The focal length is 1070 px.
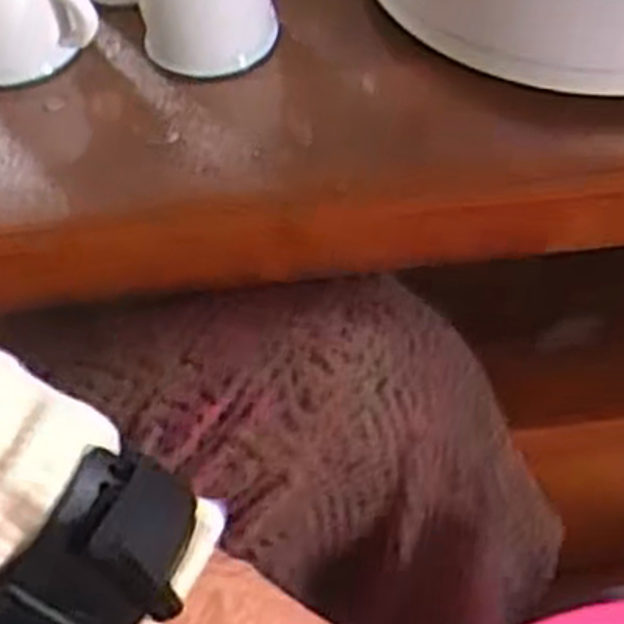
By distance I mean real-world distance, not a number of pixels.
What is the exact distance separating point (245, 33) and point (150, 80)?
44mm

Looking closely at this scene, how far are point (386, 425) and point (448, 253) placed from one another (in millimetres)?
68

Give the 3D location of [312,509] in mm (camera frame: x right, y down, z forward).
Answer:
(1, 77, 433)

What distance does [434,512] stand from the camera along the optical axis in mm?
454

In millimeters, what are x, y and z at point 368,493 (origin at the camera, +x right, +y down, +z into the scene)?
(23, 70, 425)

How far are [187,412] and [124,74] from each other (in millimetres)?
151

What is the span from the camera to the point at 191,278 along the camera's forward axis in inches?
15.93

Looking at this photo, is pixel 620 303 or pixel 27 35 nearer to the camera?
pixel 27 35

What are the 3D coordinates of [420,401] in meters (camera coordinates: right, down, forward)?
(0.042, 0.035, 0.420)

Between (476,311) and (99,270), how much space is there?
0.221 meters

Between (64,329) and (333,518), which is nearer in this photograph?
(64,329)

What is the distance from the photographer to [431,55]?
0.426 m

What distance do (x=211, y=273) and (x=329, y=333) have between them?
0.162 ft

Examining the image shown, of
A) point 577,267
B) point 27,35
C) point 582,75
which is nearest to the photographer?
point 582,75

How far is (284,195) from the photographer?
1.305 feet

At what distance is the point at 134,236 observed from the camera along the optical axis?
39.5cm

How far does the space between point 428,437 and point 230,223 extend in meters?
0.118

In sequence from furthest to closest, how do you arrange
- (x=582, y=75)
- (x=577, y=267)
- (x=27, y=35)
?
1. (x=577, y=267)
2. (x=27, y=35)
3. (x=582, y=75)

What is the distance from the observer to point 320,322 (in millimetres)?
400

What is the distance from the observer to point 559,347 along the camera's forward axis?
57.2cm

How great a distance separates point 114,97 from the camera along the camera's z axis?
45.1 centimetres

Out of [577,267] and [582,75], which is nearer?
[582,75]

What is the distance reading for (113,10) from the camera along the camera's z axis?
471 mm
